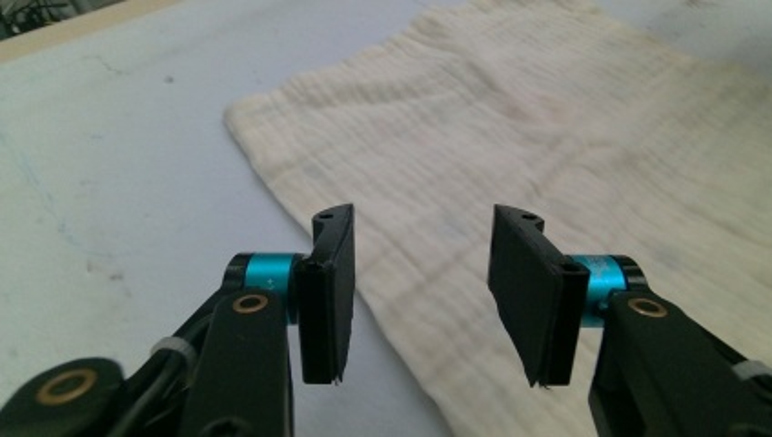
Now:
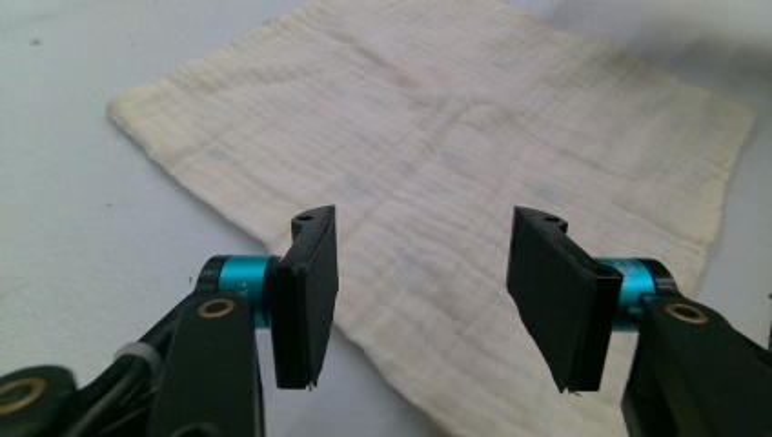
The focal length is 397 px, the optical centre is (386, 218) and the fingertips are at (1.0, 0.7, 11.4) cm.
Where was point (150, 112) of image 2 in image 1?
[259, 122]
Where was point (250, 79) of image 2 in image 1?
[356, 96]
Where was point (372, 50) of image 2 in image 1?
[483, 68]
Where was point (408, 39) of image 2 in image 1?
[518, 61]
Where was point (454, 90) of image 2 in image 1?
[568, 125]
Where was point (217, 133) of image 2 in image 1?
[316, 150]
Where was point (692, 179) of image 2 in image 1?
out of view
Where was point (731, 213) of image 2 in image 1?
out of view
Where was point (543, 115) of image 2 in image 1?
[670, 161]
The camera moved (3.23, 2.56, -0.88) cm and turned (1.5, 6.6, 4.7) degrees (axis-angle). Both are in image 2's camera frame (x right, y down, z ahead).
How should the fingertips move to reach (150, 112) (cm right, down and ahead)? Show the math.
Same point in image 1: (259, 122)
Lens distortion: small
Corrected for the turn = (259, 122) rotated by (-1.5, -6.6, -4.7) degrees = (200, 142)
Disparity in x = 200 - 150 = 50 px
Pixels from centre = 200 - 386 = -186 px
Depth = (focal length * move right - pixels from centre * move ahead) / disparity = (397 * 3.23 - (-186) * (-0.88)) / 50 = (1282.31 - 163.68) / 50 = 1118.63 / 50 = 22.4 cm
Right of the camera = (x - centre x) * depth / focal length = (150 - 386) * 22.4 / 397 = -13.3 cm
Down from the camera = (y - centre y) * depth / focal length = (112 - 218) * 22.4 / 397 = -6.0 cm
Offset = (right, down, depth) - fingertips = (-13.3, -6.0, 22.4) - (1.0, 0.7, 11.4) = (-14.3, -6.7, 11.0) cm
Between the fingers? no
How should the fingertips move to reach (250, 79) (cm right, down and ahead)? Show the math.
Same point in image 1: (356, 96)
Lens distortion: small
Corrected for the turn = (356, 96) rotated by (-1.5, -6.6, -4.7) degrees = (300, 110)
Disparity in x = 300 - 250 = 50 px
Pixels from centre = 300 - 386 = -86 px
Depth = (focal length * move right - pixels from centre * move ahead) / disparity = (397 * 3.23 - (-86) * (-0.88)) / 50 = (1282.31 - 75.68) / 50 = 1206.63 / 50 = 24.1 cm
Right of the camera = (x - centre x) * depth / focal length = (250 - 386) * 24.1 / 397 = -8.3 cm
Down from the camera = (y - centre y) * depth / focal length = (79 - 218) * 24.1 / 397 = -8.4 cm
Offset = (right, down, depth) - fingertips = (-8.3, -8.4, 24.1) - (1.0, 0.7, 11.4) = (-9.3, -9.1, 12.7) cm
Between the fingers? no
